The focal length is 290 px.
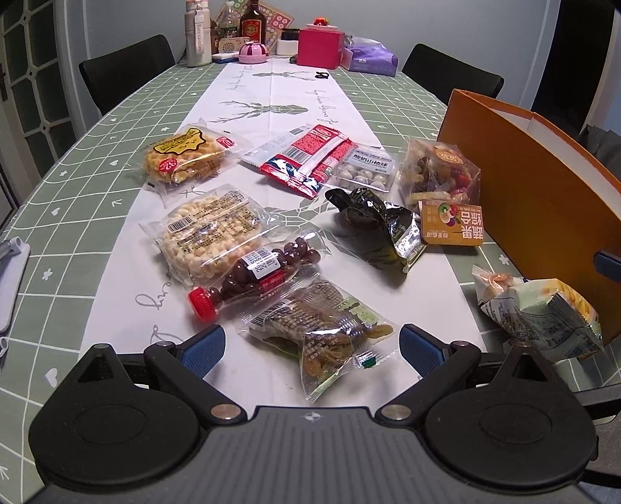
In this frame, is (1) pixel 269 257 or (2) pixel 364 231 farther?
(2) pixel 364 231

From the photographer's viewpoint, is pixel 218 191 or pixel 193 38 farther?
pixel 193 38

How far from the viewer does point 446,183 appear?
25.5 centimetres

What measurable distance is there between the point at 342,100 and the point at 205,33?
1.811 ft

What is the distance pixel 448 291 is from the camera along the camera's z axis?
0.219 metres

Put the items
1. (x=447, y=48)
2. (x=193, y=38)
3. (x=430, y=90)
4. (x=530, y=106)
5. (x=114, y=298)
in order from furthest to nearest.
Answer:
(x=530, y=106) → (x=447, y=48) → (x=430, y=90) → (x=193, y=38) → (x=114, y=298)

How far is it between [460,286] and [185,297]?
0.220m

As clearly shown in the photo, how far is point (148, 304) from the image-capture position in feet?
0.621

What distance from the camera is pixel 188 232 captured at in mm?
211

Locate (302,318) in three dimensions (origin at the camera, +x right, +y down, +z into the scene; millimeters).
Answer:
(-6, 33, 163)

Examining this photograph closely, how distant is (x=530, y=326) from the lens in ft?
0.483

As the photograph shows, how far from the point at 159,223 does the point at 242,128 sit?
0.224m

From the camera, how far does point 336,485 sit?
0.040 m

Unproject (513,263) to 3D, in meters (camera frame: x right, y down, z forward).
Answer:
(0.207, 0.004, 0.247)

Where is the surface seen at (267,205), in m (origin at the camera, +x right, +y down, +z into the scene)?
(-0.043, -0.052, 0.270)

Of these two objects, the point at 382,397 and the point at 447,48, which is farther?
the point at 447,48

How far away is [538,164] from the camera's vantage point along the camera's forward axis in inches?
7.55

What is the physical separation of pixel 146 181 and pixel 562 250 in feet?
1.426

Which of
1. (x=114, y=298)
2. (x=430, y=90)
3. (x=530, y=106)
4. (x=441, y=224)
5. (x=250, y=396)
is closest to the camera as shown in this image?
(x=250, y=396)

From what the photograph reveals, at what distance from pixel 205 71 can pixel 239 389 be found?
836mm

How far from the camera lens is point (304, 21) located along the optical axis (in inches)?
32.23

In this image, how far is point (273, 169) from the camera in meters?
0.288
